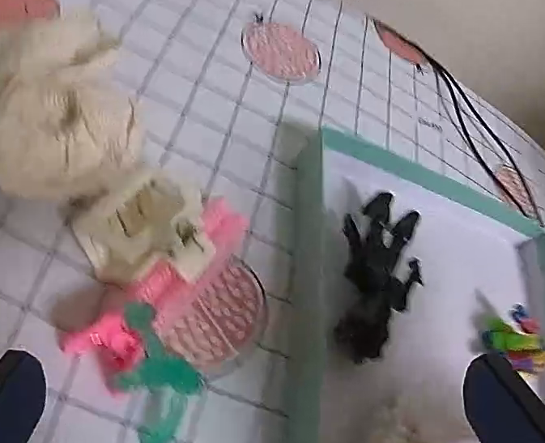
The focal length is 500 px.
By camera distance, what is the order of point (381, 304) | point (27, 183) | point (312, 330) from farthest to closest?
point (381, 304)
point (312, 330)
point (27, 183)

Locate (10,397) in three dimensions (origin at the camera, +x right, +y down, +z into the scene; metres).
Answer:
(-0.052, 0.036, 0.085)

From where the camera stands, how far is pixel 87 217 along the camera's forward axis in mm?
201

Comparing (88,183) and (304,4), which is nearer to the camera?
(88,183)

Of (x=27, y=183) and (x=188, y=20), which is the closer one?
(x=27, y=183)

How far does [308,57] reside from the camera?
1.210 feet

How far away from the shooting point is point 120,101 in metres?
0.228

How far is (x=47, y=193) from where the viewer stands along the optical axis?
20.0 centimetres

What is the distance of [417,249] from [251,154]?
0.127 meters

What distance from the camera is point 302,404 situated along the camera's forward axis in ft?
0.714

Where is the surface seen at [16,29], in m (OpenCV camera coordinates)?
(-0.121, -0.092, 0.202)

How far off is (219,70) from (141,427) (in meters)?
0.226

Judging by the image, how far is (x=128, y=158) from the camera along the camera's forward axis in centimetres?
22.5

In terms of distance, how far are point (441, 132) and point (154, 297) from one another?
0.312 metres

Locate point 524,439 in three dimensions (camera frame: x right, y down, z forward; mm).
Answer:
(48, 41, 79)

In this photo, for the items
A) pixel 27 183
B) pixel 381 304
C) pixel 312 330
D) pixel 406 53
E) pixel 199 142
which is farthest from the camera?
pixel 406 53

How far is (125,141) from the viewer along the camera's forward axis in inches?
8.92

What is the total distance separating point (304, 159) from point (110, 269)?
0.458 ft

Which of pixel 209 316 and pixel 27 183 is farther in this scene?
pixel 209 316

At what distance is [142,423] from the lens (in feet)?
0.644

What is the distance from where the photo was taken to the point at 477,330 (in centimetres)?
31.8

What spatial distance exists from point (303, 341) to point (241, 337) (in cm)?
3.0

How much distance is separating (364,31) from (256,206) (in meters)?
0.242
